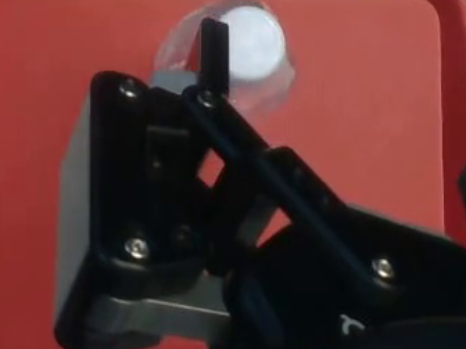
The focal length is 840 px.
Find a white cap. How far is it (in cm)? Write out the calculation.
Location: (255, 31)
Opposite edges: (249, 6), (262, 79)
Size in the image = sqrt((262 - 249)^2 + (79 - 6)^2) = 74 px
Actual size ≈ 3.1 cm
Depth = focal length * actual size / size in the image = 840 * 3.1 / 74 = 35.2 cm
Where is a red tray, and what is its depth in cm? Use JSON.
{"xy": [394, 100], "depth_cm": 59.9}
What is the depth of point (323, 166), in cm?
59.1
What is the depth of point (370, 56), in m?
0.596
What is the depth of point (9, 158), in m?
0.555
